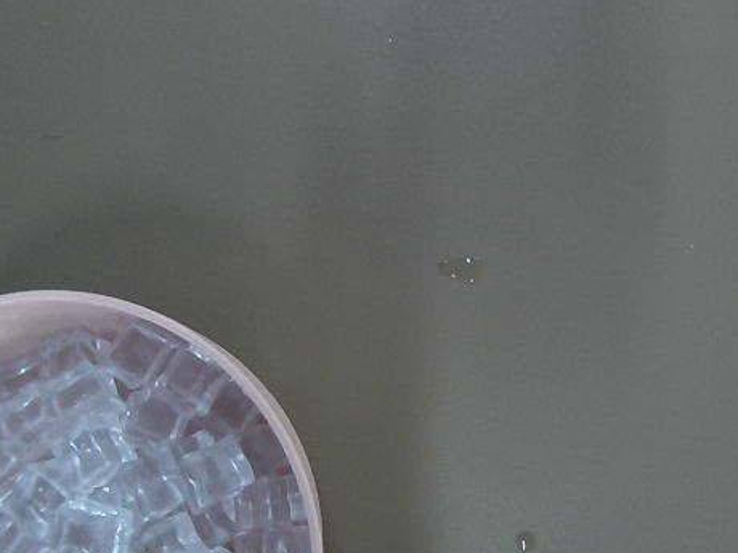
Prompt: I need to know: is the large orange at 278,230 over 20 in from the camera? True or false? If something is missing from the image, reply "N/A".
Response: N/A

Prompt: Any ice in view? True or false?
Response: true

